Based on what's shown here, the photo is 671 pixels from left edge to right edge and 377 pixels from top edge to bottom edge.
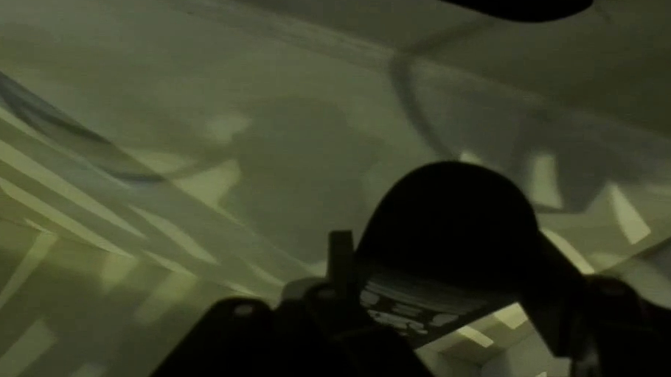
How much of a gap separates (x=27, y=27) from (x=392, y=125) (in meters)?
0.150

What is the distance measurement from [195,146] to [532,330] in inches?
8.65

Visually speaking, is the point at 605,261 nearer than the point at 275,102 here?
No

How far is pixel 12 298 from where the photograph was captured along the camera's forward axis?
37.0cm

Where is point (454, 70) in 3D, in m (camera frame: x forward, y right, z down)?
(0.183, 0.040, -0.040)

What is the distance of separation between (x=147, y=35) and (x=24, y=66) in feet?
0.247

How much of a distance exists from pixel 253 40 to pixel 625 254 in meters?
0.182

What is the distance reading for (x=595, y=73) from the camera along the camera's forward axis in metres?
0.193

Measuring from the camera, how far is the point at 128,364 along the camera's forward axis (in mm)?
362

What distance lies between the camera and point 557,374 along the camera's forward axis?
0.281 metres

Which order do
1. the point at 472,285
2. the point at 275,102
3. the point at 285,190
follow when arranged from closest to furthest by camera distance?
the point at 472,285 < the point at 275,102 < the point at 285,190

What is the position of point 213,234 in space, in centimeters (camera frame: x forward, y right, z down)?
(33.1, -7.5, 2.8)

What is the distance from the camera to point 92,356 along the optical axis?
1.181 feet

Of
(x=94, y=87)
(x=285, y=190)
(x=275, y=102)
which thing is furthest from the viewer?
(x=285, y=190)

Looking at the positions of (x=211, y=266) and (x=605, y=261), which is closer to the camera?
(x=605, y=261)

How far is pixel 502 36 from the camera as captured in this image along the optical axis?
0.639 feet

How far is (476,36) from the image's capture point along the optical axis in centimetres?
19.3

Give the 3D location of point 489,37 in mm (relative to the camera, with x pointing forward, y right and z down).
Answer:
(193, 55, -54)

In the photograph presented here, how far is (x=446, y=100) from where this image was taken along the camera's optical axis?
0.627ft

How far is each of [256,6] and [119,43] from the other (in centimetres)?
6.3

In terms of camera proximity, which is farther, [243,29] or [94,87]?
[94,87]

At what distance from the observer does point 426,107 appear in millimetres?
196

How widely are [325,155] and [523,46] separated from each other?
90 mm
